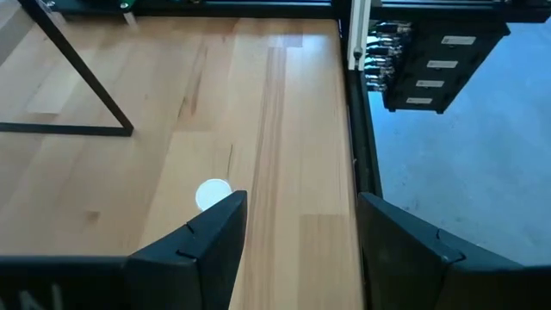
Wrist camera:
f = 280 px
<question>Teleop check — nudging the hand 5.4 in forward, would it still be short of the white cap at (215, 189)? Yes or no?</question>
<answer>no</answer>
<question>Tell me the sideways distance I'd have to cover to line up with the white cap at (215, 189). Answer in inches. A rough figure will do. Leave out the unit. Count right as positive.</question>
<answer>-2</answer>
